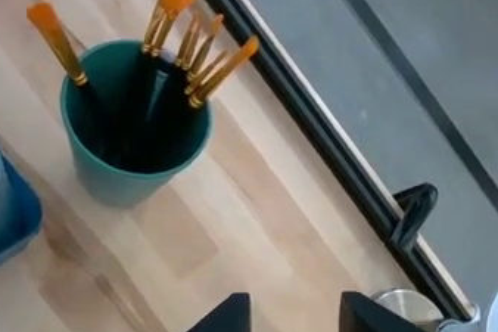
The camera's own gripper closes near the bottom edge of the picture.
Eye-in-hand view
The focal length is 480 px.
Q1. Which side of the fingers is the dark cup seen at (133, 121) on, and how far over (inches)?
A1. 3.8 to the left

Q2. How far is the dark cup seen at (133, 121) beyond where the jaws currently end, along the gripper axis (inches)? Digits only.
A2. 9.2

